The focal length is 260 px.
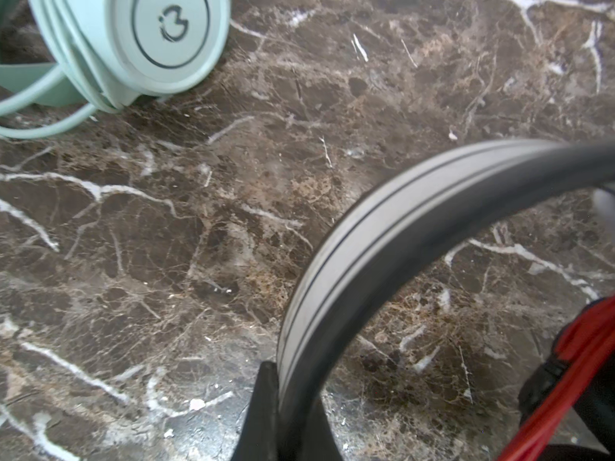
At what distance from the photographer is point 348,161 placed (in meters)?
0.207

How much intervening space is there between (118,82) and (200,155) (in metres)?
0.063

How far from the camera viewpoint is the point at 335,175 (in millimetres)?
203

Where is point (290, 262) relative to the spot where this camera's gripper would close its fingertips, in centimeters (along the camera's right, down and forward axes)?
(-0.3, -2.9, 9.3)

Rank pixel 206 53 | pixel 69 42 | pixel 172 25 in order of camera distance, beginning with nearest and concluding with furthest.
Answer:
pixel 69 42 → pixel 172 25 → pixel 206 53

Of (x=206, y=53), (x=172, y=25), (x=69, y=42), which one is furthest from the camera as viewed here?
(x=206, y=53)

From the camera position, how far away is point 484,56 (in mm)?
240

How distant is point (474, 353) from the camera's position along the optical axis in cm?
19.2

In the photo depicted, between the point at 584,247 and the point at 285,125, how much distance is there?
244 millimetres

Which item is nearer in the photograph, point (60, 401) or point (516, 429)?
point (60, 401)

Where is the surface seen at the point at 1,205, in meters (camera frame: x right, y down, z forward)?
(-0.224, -0.017, 0.167)

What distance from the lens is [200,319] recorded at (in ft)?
0.564

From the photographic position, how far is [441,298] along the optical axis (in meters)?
0.196

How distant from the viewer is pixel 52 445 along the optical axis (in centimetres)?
14.7

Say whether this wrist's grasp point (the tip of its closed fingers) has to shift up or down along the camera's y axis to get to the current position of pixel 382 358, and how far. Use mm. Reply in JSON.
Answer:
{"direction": "down", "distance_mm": 31}

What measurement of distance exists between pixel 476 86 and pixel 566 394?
21.4cm

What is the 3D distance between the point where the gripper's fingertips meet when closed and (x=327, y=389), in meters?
0.098

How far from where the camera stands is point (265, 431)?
0.199 ft

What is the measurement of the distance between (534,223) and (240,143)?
23.4cm

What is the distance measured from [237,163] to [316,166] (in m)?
0.061

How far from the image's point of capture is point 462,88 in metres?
0.232

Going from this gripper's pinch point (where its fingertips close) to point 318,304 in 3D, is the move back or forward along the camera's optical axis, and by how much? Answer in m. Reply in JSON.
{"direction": "back", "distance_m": 0.025}

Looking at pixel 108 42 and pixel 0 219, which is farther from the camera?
pixel 0 219

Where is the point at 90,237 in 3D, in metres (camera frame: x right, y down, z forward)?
(-0.157, 0.005, 0.171)

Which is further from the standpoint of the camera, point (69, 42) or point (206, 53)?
point (206, 53)

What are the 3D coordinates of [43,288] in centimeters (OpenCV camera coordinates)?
(-18.4, 3.8, 16.2)

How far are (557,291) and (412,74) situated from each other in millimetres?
191
